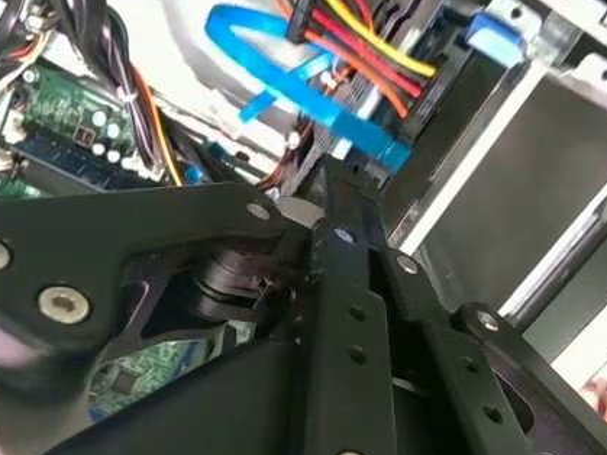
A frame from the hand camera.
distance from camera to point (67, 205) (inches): 4
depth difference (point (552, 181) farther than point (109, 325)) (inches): 7
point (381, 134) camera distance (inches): 7
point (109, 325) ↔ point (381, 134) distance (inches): 5
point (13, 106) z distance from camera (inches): 12
